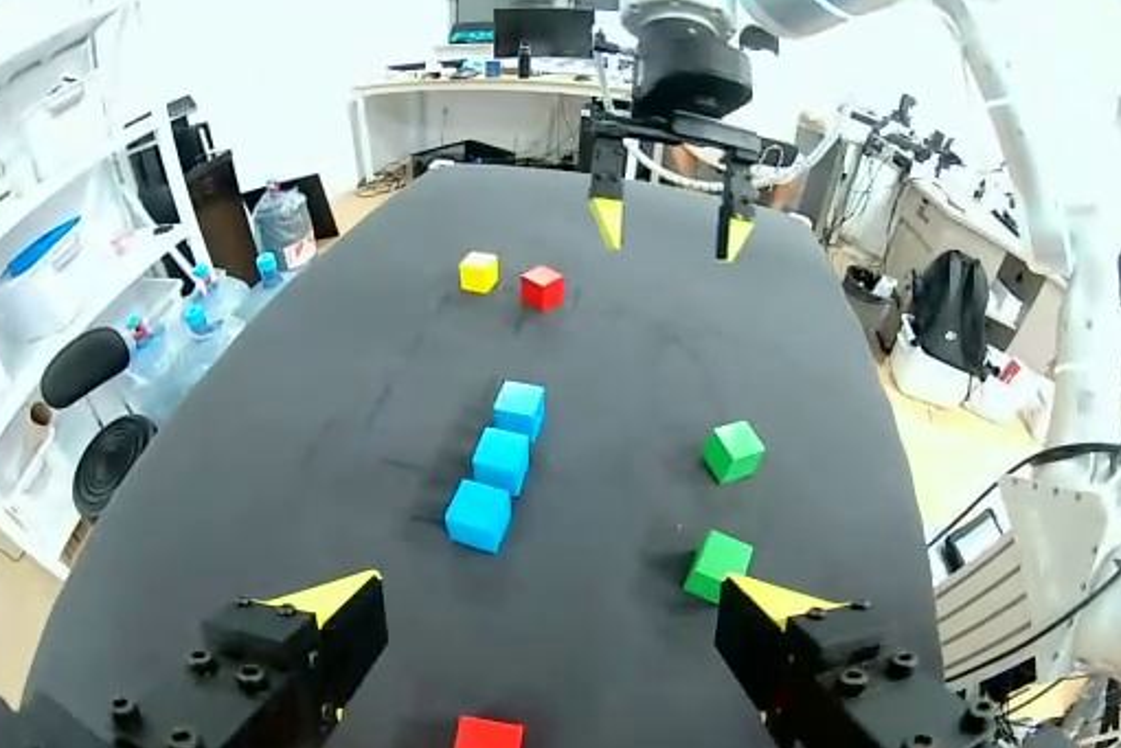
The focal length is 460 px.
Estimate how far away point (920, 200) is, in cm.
133.9
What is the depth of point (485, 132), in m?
2.873
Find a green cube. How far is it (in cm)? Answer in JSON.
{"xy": [720, 556], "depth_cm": 24.5}
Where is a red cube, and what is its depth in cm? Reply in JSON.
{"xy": [488, 742], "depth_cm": 17.5}
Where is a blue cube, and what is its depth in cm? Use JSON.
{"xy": [477, 516], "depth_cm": 25.9}
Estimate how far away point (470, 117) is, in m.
2.814
